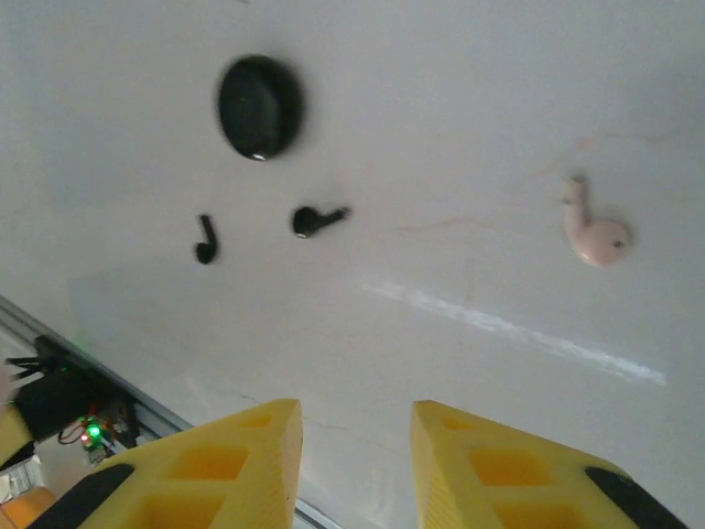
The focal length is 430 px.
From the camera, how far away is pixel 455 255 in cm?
18.7

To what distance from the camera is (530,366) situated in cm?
18.3

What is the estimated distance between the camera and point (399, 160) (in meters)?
0.189

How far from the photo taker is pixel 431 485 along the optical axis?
0.240 feet

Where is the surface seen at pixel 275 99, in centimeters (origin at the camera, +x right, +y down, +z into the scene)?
(-3.4, -7.5, 19.6)

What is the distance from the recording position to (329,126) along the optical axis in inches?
8.02

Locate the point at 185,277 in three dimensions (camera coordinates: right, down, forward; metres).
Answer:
(-0.118, 0.009, 0.310)

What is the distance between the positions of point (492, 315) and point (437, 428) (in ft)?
0.393

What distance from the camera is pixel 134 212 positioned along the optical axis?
1.059ft

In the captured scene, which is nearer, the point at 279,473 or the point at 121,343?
the point at 279,473

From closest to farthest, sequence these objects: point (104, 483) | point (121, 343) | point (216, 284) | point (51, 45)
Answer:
point (104, 483), point (216, 284), point (51, 45), point (121, 343)

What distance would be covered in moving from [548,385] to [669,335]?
4.9 cm

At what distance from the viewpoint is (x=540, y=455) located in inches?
2.63

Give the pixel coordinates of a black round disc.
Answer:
(261,107)

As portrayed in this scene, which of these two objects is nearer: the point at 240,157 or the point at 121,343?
the point at 240,157

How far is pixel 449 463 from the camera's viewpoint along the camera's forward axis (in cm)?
6.4

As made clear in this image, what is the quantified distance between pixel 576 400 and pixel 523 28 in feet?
0.473

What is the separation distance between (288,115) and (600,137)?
0.420 ft
